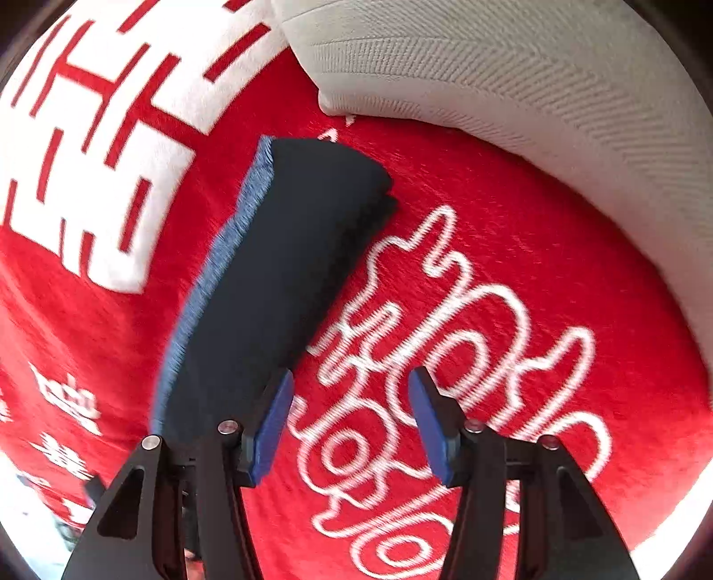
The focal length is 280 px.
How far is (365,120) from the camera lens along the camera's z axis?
0.199m

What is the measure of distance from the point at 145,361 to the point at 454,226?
0.478 metres

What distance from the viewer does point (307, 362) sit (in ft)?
0.601

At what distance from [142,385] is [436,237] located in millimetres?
526

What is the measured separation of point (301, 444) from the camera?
0.570 feet

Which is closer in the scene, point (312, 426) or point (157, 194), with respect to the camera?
point (312, 426)

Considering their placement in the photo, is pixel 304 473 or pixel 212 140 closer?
pixel 304 473

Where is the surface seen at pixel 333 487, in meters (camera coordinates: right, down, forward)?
(-0.010, 0.125, 0.154)

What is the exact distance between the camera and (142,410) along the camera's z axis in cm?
41.1

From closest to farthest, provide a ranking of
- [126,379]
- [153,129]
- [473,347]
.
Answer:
[473,347]
[153,129]
[126,379]

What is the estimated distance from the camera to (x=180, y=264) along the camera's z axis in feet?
0.994

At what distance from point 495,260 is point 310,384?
139mm

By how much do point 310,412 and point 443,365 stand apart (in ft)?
0.310

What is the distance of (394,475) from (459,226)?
0.495 feet

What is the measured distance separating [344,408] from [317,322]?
0.198 feet

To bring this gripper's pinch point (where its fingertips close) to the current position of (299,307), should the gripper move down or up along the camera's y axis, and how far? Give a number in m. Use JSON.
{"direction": "up", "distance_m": 0.033}

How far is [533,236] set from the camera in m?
0.121

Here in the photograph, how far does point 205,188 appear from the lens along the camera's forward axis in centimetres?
27.3

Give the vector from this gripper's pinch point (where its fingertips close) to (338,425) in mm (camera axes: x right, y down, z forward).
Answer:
(-8, 42, 32)

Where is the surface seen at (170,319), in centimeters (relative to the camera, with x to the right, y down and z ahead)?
(-25.3, 2.4, 32.6)

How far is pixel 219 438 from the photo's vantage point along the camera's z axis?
0.233 ft

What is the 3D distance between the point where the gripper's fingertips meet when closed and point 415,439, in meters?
0.053

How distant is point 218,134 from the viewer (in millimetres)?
244

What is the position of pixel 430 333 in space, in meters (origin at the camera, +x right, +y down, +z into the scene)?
(0.044, 0.017, 0.143)

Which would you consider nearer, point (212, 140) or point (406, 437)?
point (406, 437)

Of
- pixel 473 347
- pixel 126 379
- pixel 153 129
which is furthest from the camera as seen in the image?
pixel 126 379

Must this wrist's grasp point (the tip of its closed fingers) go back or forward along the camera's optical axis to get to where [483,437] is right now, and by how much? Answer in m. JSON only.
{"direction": "back", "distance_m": 0.060}
